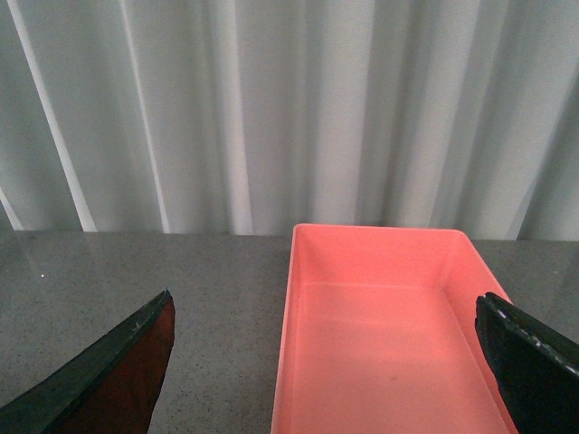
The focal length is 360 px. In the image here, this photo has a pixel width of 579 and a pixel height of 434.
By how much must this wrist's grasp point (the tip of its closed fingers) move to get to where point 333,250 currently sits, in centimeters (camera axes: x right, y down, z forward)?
(5.7, 2.1, 43.3)

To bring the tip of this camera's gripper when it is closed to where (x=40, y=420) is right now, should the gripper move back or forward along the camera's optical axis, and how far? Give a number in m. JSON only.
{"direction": "back", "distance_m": 0.042}

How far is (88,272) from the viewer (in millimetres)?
591

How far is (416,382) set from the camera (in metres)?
0.409

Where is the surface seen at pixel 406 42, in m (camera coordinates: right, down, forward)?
(0.181, -0.278, 0.553)

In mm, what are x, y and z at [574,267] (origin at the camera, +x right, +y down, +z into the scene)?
(480, 77, 599)

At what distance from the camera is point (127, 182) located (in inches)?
27.08

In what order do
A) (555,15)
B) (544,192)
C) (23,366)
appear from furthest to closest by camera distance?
(544,192) → (555,15) → (23,366)

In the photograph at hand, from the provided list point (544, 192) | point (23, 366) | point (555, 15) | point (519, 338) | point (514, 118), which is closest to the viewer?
point (519, 338)

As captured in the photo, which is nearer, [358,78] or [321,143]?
[358,78]

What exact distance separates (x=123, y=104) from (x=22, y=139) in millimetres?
204

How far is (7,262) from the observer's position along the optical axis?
61.8 centimetres

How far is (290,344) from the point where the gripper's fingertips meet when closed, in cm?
31.4

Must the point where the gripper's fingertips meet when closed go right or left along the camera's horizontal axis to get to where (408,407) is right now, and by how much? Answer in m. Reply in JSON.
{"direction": "right", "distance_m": 0.119}

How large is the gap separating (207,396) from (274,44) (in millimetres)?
485

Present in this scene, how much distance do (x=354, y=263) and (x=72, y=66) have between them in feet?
1.753

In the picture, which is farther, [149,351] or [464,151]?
[464,151]

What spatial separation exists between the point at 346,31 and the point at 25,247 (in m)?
0.669

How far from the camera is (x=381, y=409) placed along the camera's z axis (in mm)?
380

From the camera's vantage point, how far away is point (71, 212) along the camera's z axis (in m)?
0.707

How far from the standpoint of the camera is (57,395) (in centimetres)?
6.4

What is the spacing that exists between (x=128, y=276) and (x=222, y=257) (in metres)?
0.154

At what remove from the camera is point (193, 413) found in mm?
379

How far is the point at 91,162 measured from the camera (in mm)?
642

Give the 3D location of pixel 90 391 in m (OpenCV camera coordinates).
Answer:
(-0.037, 0.031, 0.066)

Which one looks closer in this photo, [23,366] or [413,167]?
[23,366]

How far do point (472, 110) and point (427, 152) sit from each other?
0.096 metres
